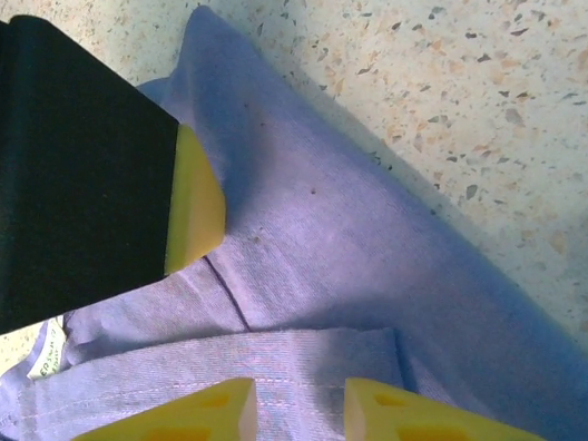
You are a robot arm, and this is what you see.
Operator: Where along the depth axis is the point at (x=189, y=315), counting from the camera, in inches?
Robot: around 5.8 in
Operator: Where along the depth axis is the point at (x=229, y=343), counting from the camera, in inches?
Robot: around 5.1 in
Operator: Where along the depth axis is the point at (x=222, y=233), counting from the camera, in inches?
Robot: around 5.0 in
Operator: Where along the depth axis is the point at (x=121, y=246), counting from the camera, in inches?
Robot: around 3.5 in
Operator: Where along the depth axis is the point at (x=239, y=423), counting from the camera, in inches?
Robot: around 2.7 in
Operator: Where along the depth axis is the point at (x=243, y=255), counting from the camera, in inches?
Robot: around 5.2 in
